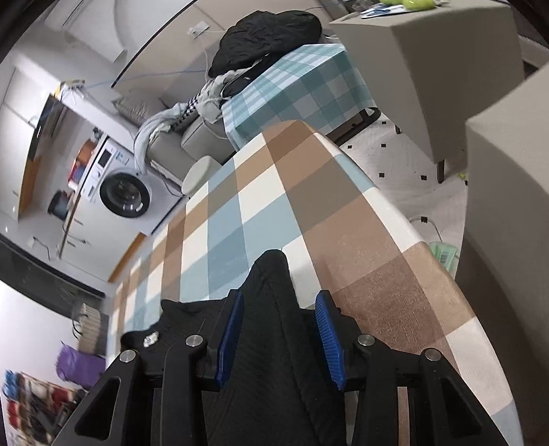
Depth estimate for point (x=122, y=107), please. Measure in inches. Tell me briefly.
The distance from the camera to point (x=122, y=107) is 54.3 inches.
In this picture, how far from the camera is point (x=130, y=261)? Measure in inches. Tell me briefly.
Point (x=130, y=261) lies at roughly 92.5 inches from the camera.
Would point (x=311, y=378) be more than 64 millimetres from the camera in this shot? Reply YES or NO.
YES
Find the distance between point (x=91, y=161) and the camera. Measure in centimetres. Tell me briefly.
Point (x=91, y=161) sits 151.5 centimetres from the camera.
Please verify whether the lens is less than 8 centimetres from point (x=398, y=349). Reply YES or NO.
NO
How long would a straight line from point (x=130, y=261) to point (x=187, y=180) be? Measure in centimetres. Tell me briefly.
The straight-line distance between point (x=130, y=261) and point (x=187, y=180) is 158.6 centimetres.
